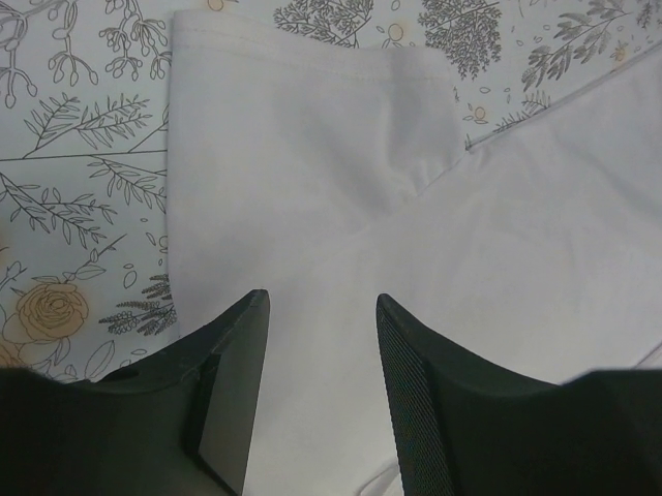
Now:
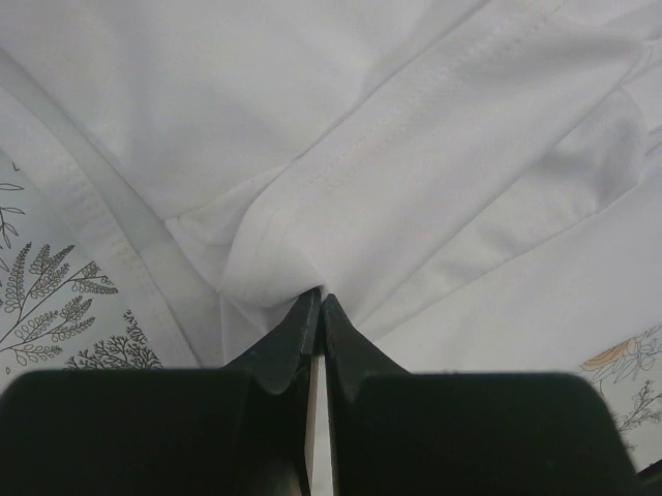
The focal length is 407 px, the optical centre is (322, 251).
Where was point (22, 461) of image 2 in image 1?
on the gripper
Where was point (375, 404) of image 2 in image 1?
on the gripper
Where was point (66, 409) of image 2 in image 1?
on the gripper
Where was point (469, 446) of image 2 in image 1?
on the gripper
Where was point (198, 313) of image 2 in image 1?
out of view
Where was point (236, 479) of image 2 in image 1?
on the gripper
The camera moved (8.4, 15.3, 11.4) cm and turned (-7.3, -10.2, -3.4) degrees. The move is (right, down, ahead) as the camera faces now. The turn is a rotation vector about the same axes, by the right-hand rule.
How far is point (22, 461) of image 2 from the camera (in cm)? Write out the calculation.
Same point in image 1: it moves with the camera, so can't triangulate
Estimated depth ≈ 3.0 cm
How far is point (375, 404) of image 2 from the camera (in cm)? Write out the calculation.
Same point in image 1: it moves with the camera, so can't triangulate
Estimated depth ≈ 3.3 cm
